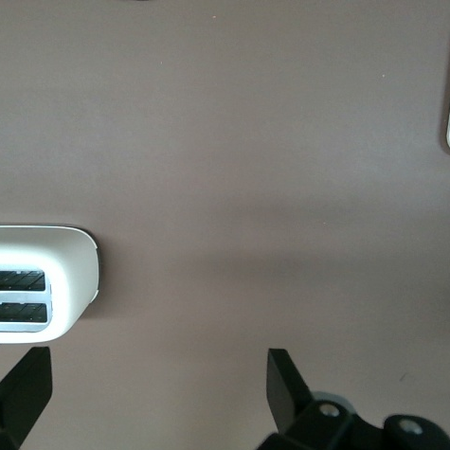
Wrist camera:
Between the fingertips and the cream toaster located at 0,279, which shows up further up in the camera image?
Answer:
the cream toaster located at 0,279
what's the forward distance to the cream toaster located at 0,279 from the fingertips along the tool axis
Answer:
34.2 centimeters
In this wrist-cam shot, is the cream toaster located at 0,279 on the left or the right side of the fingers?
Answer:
left
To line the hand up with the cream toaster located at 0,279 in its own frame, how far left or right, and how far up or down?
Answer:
left: 24.3 centimeters, down: 3.4 centimeters
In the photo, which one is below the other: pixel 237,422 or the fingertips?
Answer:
pixel 237,422
